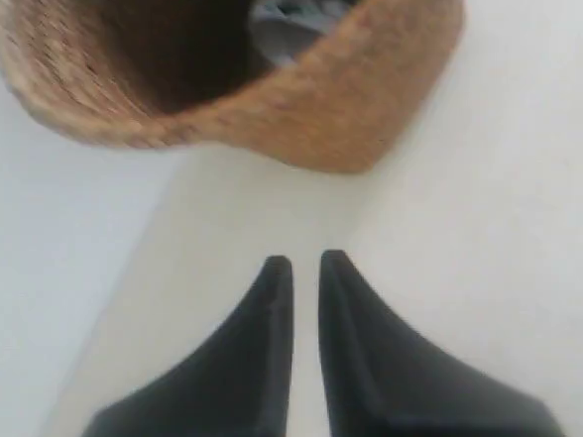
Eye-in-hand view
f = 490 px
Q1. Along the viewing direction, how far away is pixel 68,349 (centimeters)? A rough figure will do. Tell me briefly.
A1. The distance from the camera to pixel 68,349 is 49 centimetres.

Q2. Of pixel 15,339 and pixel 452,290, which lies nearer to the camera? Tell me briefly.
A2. Between pixel 15,339 and pixel 452,290, the one that comes first in depth is pixel 452,290.

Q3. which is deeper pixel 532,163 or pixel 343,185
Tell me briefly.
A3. Out of pixel 532,163 and pixel 343,185, the one further from the camera is pixel 343,185.

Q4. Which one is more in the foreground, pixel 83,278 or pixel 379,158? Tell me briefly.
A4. Of pixel 83,278 and pixel 379,158, the lower depth value goes to pixel 379,158.

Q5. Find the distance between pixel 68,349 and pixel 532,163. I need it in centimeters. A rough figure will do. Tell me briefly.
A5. The real-world distance between pixel 68,349 and pixel 532,163 is approximately 45 centimetres.

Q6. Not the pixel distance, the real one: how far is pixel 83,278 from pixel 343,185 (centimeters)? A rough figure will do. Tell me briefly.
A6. Pixel 343,185 lies at a distance from pixel 83,278 of about 28 centimetres.

